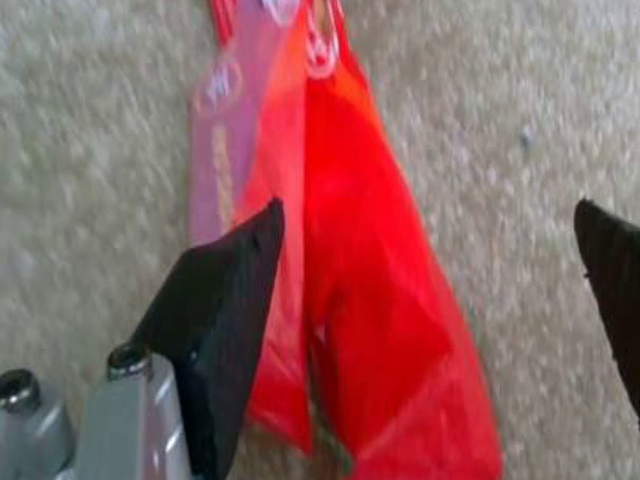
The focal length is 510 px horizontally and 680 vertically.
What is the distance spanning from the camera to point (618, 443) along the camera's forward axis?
0.450ft

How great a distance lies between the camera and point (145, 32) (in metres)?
0.20

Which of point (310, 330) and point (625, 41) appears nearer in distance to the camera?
point (310, 330)

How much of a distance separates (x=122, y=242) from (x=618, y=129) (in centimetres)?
19.0

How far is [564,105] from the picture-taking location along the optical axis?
20.2cm

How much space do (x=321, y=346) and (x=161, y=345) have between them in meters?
0.05

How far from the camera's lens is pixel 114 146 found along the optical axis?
17.4 centimetres

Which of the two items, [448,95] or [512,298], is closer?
[512,298]

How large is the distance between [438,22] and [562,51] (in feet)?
0.19

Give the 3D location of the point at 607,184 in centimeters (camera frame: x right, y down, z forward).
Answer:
(11.2, -1.6, 18.3)

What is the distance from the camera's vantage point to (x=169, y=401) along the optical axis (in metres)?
0.08

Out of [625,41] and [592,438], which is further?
[625,41]

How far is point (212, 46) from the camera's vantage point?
0.20 metres

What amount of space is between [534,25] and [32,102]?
203 millimetres

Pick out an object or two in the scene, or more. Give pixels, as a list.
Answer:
- wrapper (376, 312)

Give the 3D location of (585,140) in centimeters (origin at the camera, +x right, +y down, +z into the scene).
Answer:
(10.8, -3.1, 19.3)

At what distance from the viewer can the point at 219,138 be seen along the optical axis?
164mm

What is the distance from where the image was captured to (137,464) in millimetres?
68
